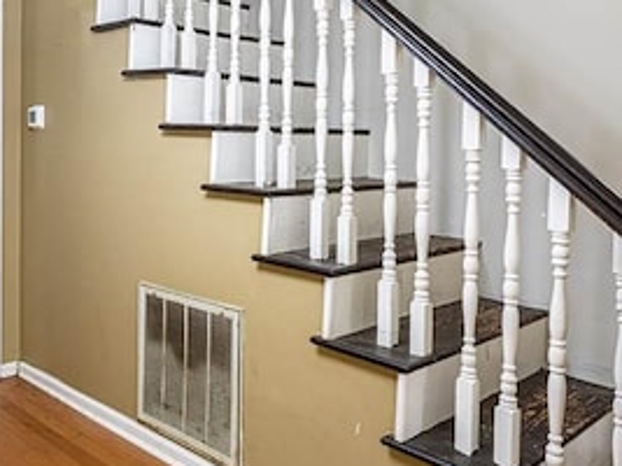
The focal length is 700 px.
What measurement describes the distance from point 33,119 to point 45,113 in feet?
0.34

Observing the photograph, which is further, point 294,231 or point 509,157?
point 294,231

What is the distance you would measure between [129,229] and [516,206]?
1561 millimetres

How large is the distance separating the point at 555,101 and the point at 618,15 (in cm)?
31

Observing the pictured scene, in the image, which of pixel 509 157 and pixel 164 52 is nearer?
pixel 509 157

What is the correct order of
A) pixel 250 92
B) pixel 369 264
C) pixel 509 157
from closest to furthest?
1. pixel 509 157
2. pixel 369 264
3. pixel 250 92

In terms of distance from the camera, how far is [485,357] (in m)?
2.29

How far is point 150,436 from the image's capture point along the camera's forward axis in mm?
2761

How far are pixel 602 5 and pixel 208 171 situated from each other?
1.36 metres

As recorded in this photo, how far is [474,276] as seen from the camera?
6.30 ft

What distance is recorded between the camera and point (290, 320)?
2.30 meters

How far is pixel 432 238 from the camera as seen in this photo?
2843 millimetres

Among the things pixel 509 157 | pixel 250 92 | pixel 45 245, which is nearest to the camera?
pixel 509 157

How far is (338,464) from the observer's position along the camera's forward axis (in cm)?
221

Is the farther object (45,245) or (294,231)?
(45,245)

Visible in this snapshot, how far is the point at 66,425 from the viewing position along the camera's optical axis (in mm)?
2910

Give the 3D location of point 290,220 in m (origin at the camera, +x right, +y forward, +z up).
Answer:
(-0.08, 2.39, 0.05)

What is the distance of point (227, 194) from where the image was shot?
243cm

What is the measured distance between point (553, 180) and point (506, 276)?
0.25 m

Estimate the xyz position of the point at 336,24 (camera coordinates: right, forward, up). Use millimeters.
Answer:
(104, 3220, 958)

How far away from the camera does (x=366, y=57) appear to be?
9.86ft

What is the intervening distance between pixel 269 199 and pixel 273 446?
2.61 feet

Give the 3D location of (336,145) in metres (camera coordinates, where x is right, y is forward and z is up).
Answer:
(0.09, 2.98, 0.37)
